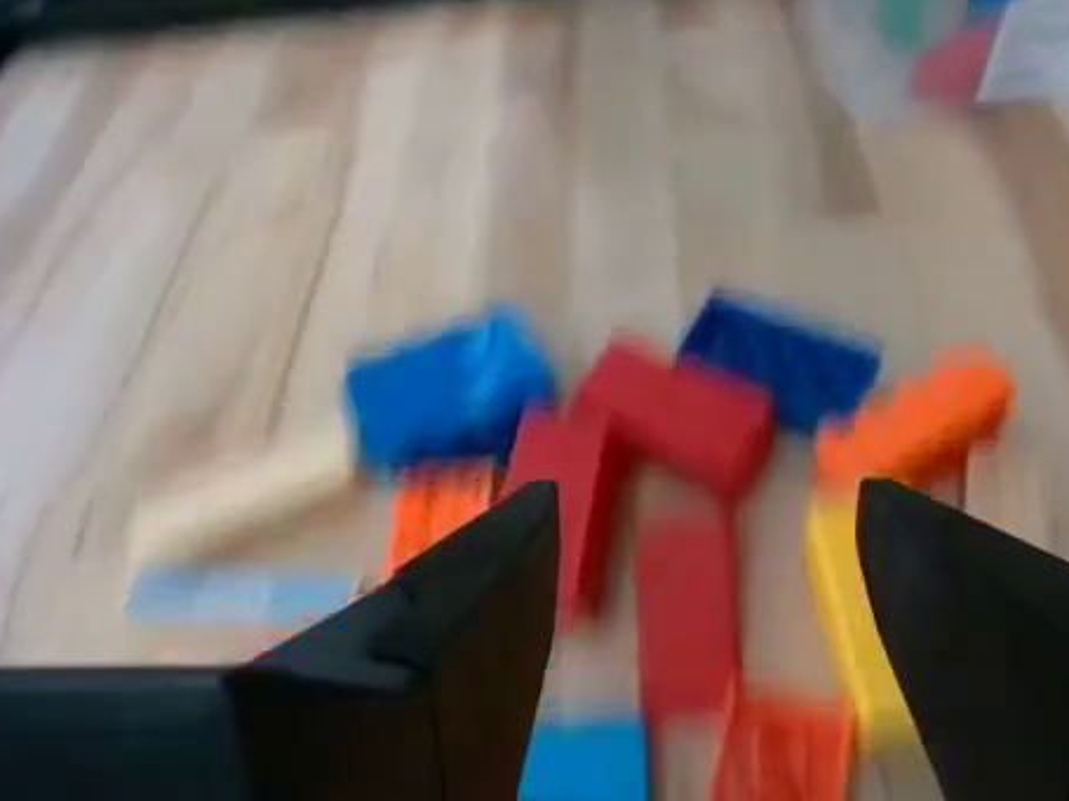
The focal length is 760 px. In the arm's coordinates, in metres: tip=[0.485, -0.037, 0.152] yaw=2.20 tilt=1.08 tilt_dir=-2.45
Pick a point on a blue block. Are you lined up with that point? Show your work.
Blue block: at (445, 391)
Going straight down, the gripper lands at: (728, 750)
Error right in the picture ≈ -0.083 m
Error up in the picture ≈ 0.106 m
Picture right, in the arm's axes = (cos(yaw), sin(yaw)) = (cos(2.20), sin(2.20)) = (-0.589, 0.808)
Picture up, in the arm's axes = (-sin(yaw), cos(yaw)) = (-0.808, -0.589)
Move = error right * picture right + error up * picture up = -0.083 * (-0.589, 0.808) + 0.106 * (-0.808, -0.589) = (-0.037, -0.129) m
Target = tip + move = (0.485, -0.037) + (-0.037, -0.129) = (0.448, -0.166) m
Length of the move = sqrt((-0.037)^2 + (-0.129)^2) = 0.134 m
Lined up (within 0.02 m)? 0.134 >= 0.02, so no
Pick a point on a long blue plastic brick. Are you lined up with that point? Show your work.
Long blue plastic brick: at (586, 757)
Going straight down, the gripper lands at: (728, 750)
Error right in the picture ≈ -0.037 m
Error up in the picture ≈ 0.001 m
Picture right, in the arm's axes = (cos(yaw), sin(yaw)) = (cos(2.20), sin(2.20)) = (-0.589, 0.808)
Picture up, in the arm's axes = (-sin(yaw), cos(yaw)) = (-0.808, -0.589)
Move = error right * picture right + error up * picture up = -0.037 * (-0.589, 0.808) + 0.001 * (-0.808, -0.589) = (0.021, -0.030) m
Target = tip + move = (0.485, -0.037) + (0.021, -0.030) = (0.506, -0.067) m
Length of the move = sqrt(0.021^2 + (-0.030)^2) = 0.037 m
Lined up (within 0.02 m)? 0.037 >= 0.02, so no
